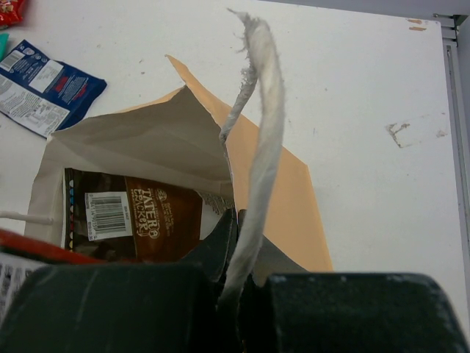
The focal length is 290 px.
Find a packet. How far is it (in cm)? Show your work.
Location: (46, 95)
Edges: (26, 127), (59, 61)
Apparent size = √((59 − 26)² + (127 − 61)²) = 74 px
Real size ≈ 12.9 cm
Distance = focal length × real size ÷ apparent size = 290 × 12.9 ÷ 74 = 50.6 cm
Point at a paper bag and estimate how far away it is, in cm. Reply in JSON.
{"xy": [164, 140], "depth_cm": 23.1}
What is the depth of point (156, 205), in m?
0.27
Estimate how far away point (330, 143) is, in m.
0.46
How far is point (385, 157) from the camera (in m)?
0.45
